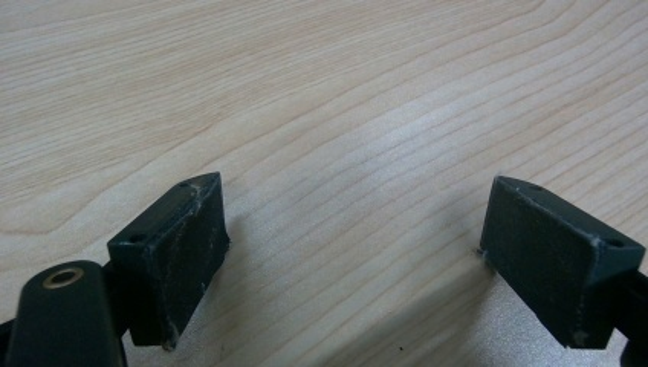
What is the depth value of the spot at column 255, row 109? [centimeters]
12.4

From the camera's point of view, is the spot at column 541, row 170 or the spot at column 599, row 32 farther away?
spot at column 599, row 32

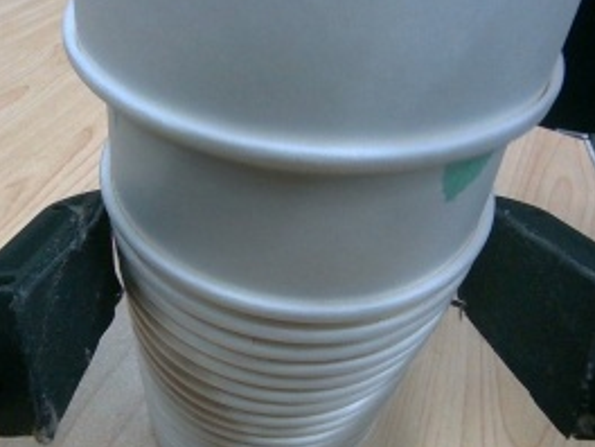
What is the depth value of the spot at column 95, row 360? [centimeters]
16.2

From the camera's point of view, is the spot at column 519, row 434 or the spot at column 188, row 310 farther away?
spot at column 519, row 434

